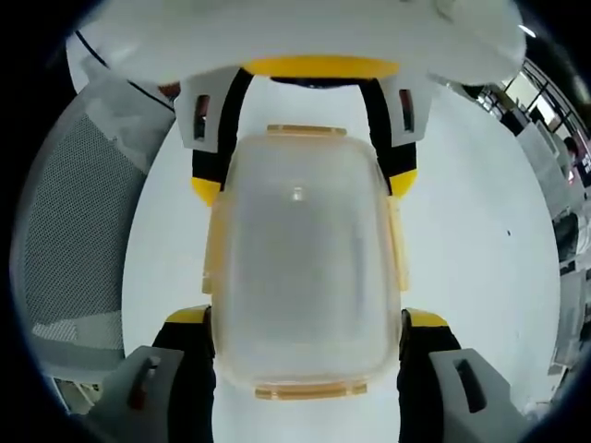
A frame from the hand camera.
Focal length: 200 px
- Taking depth into account, what's the distance between the spot at pixel (355, 273) and the spot at pixel (328, 283)? Report lengths in millimetres. Roughly is fine. Tell me briefly.
- About 27 mm apart.
- Locate any container and estimate the distance from the camera (millimetres).
- (303, 263), 176 mm
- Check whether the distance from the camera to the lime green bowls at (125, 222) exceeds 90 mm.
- I can't find the lime green bowls in this picture.
